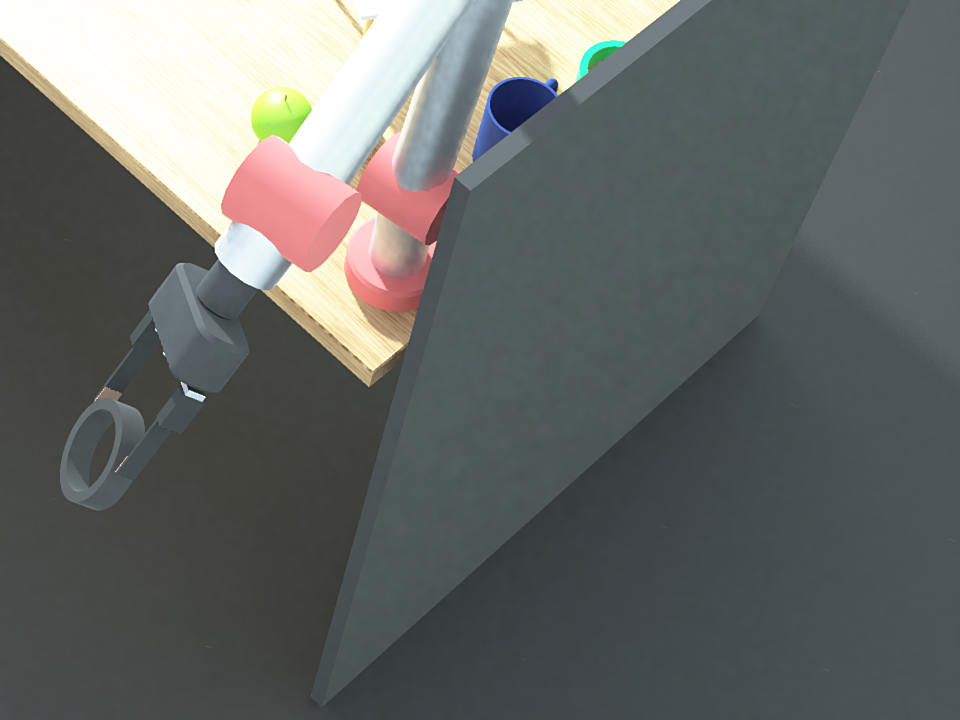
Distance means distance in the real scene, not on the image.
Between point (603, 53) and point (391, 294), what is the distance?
441 millimetres

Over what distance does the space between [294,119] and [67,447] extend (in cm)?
59.9

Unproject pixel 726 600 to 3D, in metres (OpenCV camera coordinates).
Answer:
(0.329, 0.321, 3.453)

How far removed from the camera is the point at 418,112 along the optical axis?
8.244 feet

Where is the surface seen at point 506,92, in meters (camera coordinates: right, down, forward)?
(0.029, -0.291, 2.811)

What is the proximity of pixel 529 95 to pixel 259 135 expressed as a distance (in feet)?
0.976

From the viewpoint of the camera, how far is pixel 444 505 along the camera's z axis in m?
3.048

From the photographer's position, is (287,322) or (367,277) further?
(287,322)

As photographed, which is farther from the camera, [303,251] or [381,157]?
[381,157]

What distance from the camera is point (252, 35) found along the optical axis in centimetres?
288.7

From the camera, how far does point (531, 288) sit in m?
2.701

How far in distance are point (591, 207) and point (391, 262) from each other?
0.706 feet

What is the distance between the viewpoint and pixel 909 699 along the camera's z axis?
342.1 centimetres

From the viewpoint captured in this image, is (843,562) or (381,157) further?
(843,562)

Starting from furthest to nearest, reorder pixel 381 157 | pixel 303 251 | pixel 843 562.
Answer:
pixel 843 562, pixel 381 157, pixel 303 251

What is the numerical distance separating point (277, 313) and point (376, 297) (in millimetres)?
883

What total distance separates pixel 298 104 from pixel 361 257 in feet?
0.623

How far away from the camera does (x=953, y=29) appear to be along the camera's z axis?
4065 millimetres

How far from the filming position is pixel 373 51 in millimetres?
2188

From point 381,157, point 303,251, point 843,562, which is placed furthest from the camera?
point 843,562

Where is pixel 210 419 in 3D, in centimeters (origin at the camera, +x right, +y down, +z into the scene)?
(-36.1, 8.0, 346.4)

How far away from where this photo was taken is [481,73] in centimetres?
246.2

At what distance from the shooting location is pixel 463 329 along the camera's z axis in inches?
102.80
